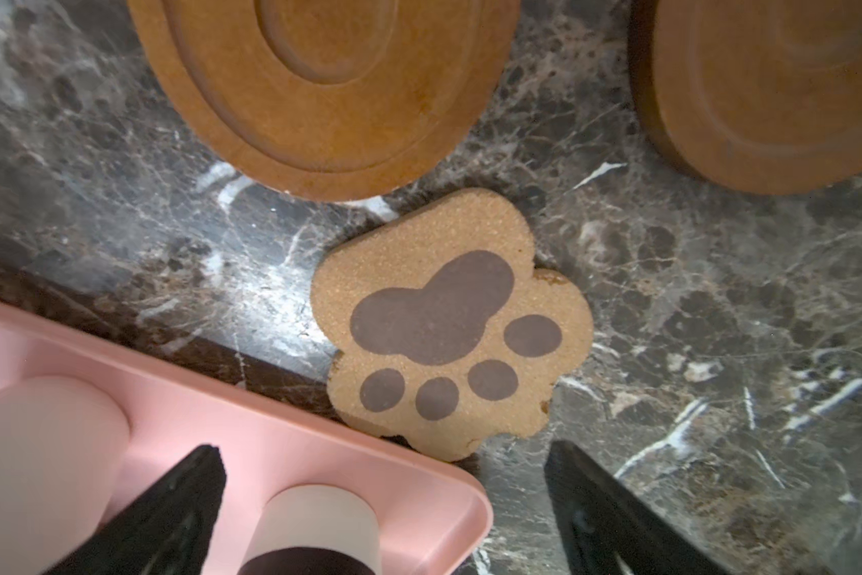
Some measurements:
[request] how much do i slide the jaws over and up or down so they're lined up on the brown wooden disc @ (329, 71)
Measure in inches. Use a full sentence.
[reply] The sideways and vertical offset from the gripper's axis to the brown wooden disc @ (329, 71) is 0.6 in to the left and 3.6 in up.
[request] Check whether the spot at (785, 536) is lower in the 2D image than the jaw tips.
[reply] Yes.
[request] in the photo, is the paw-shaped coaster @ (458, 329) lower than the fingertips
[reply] No.
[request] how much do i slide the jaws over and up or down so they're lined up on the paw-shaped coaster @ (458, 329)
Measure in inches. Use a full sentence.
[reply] The sideways and vertical offset from the gripper's axis to the paw-shaped coaster @ (458, 329) is 1.3 in to the right and 0.0 in up.
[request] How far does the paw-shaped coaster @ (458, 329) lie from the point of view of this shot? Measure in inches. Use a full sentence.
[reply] From the viewpoint of this photo, the paw-shaped coaster @ (458, 329) is 5.7 in away.
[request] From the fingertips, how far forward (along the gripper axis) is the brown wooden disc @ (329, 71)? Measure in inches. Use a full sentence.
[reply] The forward distance from the fingertips along the gripper's axis to the brown wooden disc @ (329, 71) is 2.3 in.
